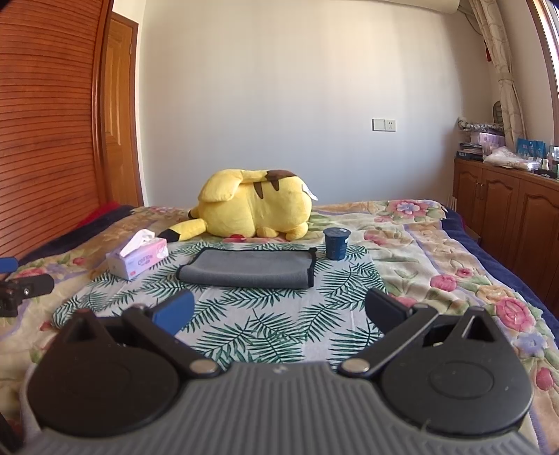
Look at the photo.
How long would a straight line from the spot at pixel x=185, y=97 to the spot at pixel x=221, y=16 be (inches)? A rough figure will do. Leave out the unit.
28
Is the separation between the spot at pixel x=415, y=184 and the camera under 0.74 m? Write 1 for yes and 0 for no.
0
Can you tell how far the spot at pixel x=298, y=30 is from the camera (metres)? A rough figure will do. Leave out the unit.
1.39
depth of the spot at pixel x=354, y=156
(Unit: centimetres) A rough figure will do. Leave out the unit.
164
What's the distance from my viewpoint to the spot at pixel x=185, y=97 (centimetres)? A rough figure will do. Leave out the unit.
164
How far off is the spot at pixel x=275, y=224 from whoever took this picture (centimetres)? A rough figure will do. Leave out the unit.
80
